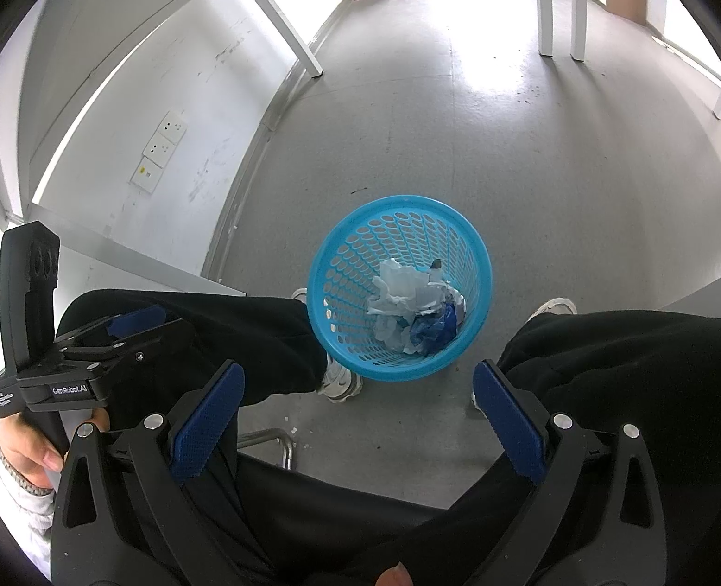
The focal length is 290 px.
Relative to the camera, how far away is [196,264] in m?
0.787

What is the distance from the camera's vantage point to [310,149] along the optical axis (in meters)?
0.868

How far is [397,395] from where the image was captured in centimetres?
57.4

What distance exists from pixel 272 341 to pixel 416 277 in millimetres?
278

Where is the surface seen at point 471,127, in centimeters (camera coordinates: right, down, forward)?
(31.9, -47.2, 67.2)

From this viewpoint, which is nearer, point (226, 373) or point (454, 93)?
point (226, 373)

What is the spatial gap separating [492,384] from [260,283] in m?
0.778

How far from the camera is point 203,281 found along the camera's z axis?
2.103 feet

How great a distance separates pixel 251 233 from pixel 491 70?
102.8 centimetres

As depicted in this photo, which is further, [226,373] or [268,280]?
[268,280]

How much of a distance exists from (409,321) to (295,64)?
1296mm

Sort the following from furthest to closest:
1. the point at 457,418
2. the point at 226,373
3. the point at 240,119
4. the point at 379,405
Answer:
the point at 240,119, the point at 379,405, the point at 457,418, the point at 226,373

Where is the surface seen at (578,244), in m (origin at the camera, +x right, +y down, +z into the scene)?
(0.495, -0.106, 0.499)

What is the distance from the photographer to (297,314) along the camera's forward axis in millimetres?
494

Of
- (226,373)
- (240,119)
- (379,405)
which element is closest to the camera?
(226,373)

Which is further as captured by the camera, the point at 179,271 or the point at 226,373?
the point at 179,271

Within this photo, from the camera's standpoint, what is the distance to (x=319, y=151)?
33.41 inches

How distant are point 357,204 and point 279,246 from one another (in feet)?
0.847

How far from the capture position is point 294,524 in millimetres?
179

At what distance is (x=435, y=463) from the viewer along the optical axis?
50.4cm

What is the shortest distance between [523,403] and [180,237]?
0.891 m

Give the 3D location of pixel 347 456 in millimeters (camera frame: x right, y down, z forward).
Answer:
(-28, 373, 574)

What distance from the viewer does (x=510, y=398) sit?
0.080 meters
